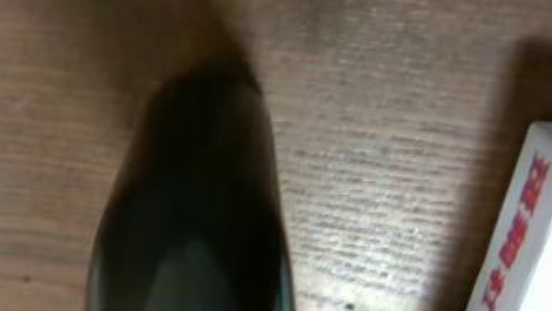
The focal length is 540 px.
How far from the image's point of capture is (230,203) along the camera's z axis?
0.093 meters

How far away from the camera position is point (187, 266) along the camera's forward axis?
80mm

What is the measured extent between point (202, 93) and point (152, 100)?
15mm

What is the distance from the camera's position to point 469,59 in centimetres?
14.0

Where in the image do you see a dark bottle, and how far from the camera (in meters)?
[193, 268], 0.080 meters

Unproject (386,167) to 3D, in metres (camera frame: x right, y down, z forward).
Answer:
(0.029, 0.003, 0.151)

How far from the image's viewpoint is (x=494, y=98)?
0.145 m

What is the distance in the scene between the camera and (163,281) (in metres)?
0.078

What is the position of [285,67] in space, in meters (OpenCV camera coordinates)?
(0.002, -0.022, 0.136)

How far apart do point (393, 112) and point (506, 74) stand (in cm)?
2.8

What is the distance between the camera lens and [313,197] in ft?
0.505

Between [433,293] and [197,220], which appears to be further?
[433,293]

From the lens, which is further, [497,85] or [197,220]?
[497,85]

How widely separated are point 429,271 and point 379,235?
0.021m

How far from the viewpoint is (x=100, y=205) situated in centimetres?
15.0

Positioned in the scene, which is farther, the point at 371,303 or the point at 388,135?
the point at 371,303

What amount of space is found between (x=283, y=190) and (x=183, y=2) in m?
0.058

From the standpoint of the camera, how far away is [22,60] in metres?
0.129
